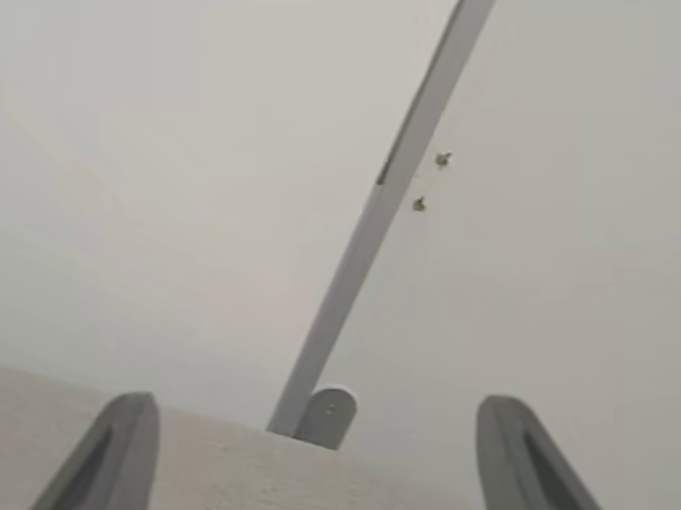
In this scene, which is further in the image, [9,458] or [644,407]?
[644,407]

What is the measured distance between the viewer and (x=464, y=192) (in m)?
0.60

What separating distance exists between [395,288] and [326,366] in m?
0.09

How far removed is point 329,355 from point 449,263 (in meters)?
0.12

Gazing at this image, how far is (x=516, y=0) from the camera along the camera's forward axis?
1.774 feet

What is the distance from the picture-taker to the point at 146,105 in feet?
1.70

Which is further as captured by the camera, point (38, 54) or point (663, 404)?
point (663, 404)

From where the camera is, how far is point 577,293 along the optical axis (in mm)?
669

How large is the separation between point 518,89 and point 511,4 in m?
0.06

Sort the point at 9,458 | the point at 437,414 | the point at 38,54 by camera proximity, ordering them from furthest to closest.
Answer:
the point at 437,414
the point at 38,54
the point at 9,458

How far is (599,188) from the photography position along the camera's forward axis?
623 mm

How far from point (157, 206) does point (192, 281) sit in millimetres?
66

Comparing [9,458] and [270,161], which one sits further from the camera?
[270,161]

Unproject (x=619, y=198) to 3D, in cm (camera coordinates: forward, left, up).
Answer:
(63.0, -21.2, 4.2)

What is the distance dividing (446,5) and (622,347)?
35.0 cm

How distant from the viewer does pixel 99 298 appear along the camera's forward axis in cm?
58.0

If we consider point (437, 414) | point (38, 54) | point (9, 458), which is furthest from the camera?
point (437, 414)

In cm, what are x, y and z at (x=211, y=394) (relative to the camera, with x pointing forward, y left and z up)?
(64.4, 10.5, -11.3)

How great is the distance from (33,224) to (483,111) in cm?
32.0

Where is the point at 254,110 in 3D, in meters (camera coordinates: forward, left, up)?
(0.534, 0.058, 0.095)

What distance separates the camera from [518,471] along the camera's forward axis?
9.0cm

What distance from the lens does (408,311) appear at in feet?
2.11

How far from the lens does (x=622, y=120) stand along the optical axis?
1.964 ft
